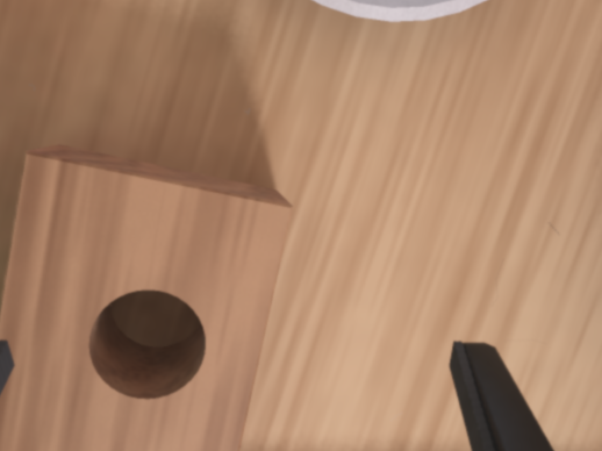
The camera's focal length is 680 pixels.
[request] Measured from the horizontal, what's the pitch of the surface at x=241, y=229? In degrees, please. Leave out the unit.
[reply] 0
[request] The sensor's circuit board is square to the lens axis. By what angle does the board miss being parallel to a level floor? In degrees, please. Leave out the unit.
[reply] 12
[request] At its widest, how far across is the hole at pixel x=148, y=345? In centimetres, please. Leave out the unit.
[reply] 2.5
